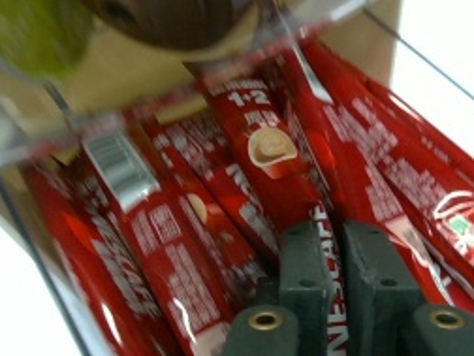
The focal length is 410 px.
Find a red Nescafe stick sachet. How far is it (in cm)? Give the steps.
Location: (102, 268)
Edges: (78, 289), (130, 258)
Size in pixels = √((130 − 78)² + (289 − 258)²) = 61 px
Actual size ≈ 1.3 cm
Depth = focal length × actual size ÷ size in pixels = 410 × 1.3 ÷ 61 = 8.7 cm
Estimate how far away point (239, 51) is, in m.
0.09
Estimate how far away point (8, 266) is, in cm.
19.2
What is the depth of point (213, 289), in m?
0.09
